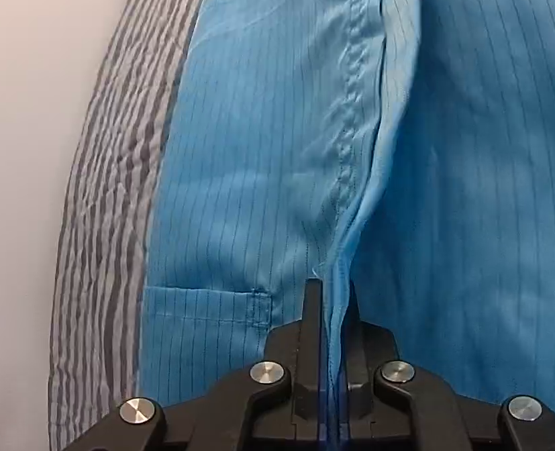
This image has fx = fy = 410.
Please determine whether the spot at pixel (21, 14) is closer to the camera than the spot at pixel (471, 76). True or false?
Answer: False.
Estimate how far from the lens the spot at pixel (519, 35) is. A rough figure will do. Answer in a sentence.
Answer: The camera's distance to the spot at pixel (519, 35) comes out to 105 mm.
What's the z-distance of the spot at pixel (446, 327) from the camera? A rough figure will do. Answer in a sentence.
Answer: Relative to the camera, the spot at pixel (446, 327) sits at a depth of 119 mm.
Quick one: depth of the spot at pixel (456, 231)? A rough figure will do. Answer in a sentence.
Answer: Looking through the camera, the spot at pixel (456, 231) is about 122 mm away.
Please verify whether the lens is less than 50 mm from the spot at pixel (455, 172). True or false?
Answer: False.
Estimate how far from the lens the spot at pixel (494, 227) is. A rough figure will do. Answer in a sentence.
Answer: Looking through the camera, the spot at pixel (494, 227) is about 113 mm away.
